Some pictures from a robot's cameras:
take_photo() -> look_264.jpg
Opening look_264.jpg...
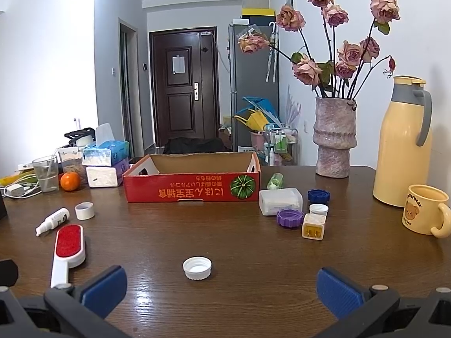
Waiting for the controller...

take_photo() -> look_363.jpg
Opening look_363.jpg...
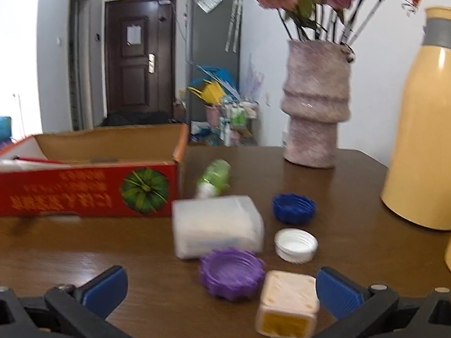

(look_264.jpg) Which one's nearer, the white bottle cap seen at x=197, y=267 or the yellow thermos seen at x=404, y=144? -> The nearer one is the white bottle cap.
